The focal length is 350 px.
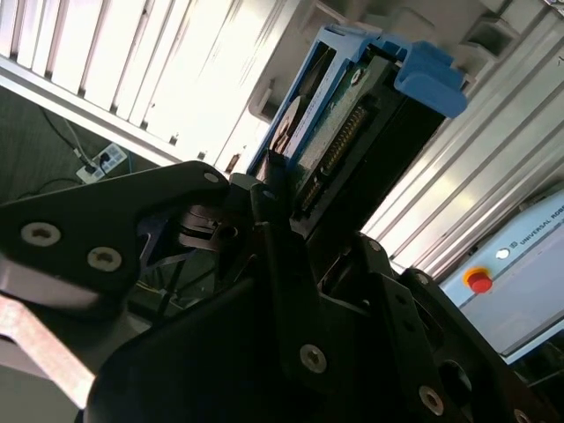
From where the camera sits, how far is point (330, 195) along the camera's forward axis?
11.9 cm

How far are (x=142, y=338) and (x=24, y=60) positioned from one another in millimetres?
482

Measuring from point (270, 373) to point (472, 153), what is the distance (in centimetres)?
46.5

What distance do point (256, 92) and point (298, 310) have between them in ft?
1.225

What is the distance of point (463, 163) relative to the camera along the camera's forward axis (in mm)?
452

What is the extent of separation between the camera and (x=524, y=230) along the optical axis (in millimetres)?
457

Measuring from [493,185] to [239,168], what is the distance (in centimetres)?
34.3

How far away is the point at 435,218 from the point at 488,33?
9.54 inches

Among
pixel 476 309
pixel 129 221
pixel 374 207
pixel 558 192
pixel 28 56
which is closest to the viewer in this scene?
pixel 129 221

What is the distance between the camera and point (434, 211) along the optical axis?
1.616 ft

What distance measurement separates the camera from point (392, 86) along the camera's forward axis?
0.339 feet

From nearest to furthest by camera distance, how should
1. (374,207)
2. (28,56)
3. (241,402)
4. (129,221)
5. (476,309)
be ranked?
(241,402) → (129,221) → (374,207) → (28,56) → (476,309)

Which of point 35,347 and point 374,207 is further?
point 374,207

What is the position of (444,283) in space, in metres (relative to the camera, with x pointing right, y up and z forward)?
(0.245, -0.110, 0.518)

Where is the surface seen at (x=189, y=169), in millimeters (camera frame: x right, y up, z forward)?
(-28, 13, 109)

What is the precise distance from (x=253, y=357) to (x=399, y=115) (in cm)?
7.9

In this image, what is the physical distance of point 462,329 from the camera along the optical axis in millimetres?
101

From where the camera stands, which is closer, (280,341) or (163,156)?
(280,341)

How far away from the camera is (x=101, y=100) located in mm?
426

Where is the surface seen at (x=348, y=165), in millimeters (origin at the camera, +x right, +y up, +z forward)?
(22, 14, 114)

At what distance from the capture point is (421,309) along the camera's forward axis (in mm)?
110

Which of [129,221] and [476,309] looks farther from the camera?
[476,309]

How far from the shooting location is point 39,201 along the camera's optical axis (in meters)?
0.074
